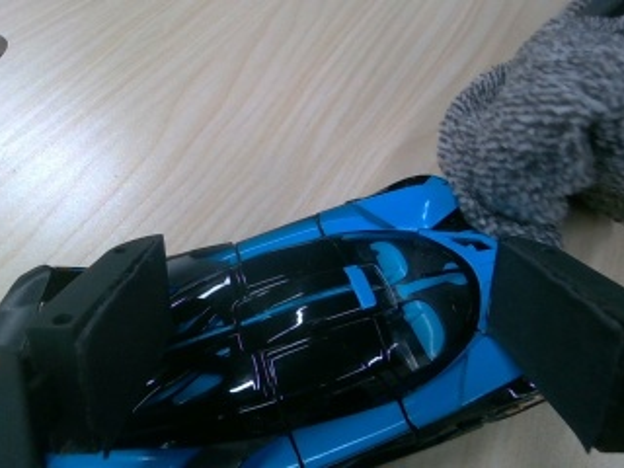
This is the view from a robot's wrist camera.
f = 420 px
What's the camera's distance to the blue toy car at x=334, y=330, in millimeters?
85 millimeters

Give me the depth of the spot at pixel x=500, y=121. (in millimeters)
117 millimeters

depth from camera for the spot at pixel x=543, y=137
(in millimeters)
111 millimeters

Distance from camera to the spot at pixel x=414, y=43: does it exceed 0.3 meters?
No

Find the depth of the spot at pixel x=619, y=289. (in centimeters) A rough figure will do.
7 centimeters

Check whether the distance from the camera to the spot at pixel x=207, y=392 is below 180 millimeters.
Yes

